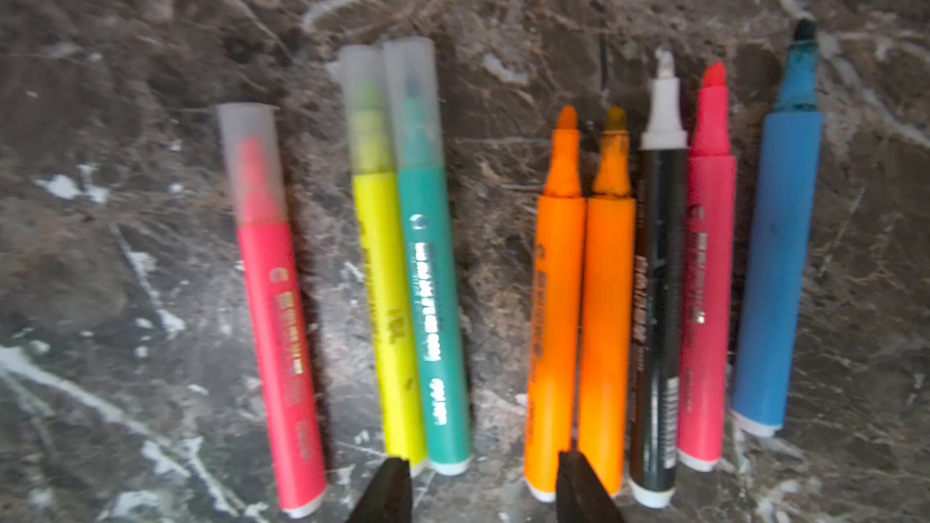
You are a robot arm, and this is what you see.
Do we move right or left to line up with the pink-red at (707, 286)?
Right!
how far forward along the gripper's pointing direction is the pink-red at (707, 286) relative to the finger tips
Roughly 5.1 cm ahead of the tips.
